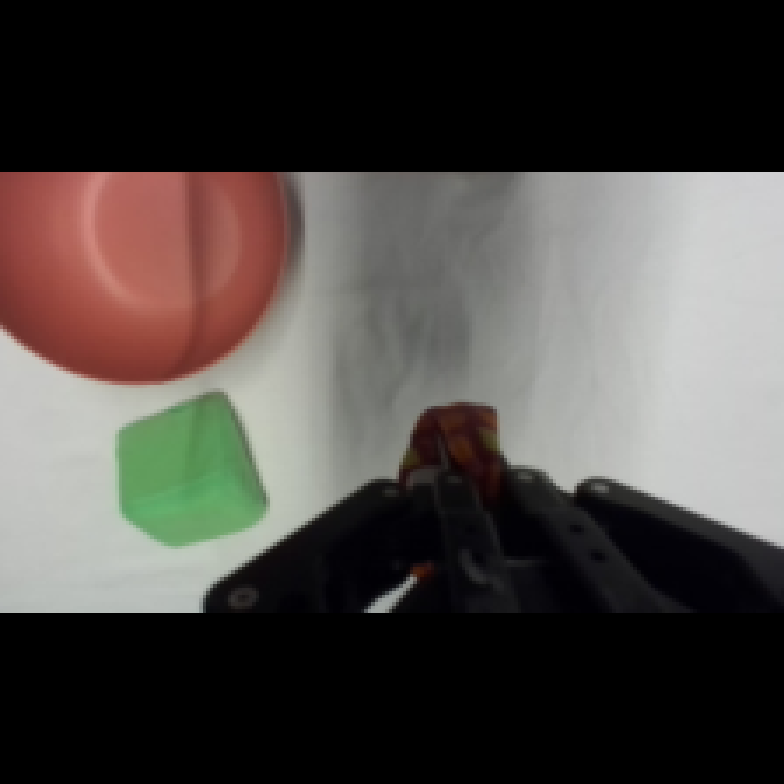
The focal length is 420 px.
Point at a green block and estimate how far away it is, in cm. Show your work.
Pixel: (190, 470)
Endpoints: (163, 412), (206, 541)
Apparent size = √((206 − 163)² + (541 − 412)²) = 136 px
Actual size ≈ 9.8 cm
Depth = focal length × actual size / apparent size = 420 × 9.8 / 136 = 30.3 cm
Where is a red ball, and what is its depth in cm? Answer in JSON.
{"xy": [460, 439], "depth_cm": 13.8}
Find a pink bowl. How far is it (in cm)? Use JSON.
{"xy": [138, 271], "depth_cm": 27.8}
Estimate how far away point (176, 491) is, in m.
0.274
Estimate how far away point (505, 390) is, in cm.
31.6
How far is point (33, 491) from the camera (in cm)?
31.5
